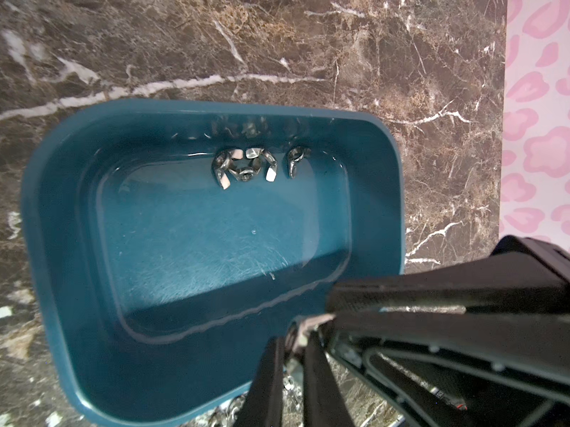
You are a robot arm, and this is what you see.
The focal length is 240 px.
From where the camera stands, is point (417, 82) or the wing nut at (313, 320) closer?
Answer: the wing nut at (313, 320)
Which sits closer to the camera, point (100, 70) or the storage box at (52, 259), in this frame?
Answer: the storage box at (52, 259)
How much distance separates the camera from point (424, 30)?
Answer: 31.0 cm
quick q: point (134, 369) farther from cam than point (190, 405)? True or false?
Answer: true
Tell me the distance between the storage box at (52, 259) and point (190, 405).
Answer: 10.3 cm
